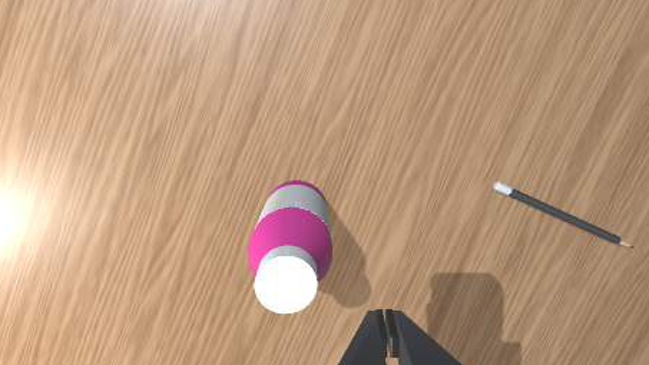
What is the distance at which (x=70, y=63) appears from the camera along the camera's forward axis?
0.934ft

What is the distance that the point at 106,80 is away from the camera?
0.29 meters

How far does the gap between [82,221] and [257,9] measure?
0.678 ft

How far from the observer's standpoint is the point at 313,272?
192 millimetres

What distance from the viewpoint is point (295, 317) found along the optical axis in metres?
0.33

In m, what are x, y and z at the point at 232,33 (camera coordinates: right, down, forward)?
(-0.066, -0.108, 0.283)

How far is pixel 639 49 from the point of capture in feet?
0.96

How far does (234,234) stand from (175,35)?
0.15 meters

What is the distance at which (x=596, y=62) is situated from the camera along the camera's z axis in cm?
29.4

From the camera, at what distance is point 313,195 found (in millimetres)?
277

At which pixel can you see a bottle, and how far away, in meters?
(291, 246), 0.201 meters

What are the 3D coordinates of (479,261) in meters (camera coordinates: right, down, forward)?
(0.131, 0.067, 0.328)

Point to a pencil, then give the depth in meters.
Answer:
(559, 213), 0.314 meters

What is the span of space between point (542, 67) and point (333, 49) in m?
0.17

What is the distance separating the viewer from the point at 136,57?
0.935 ft
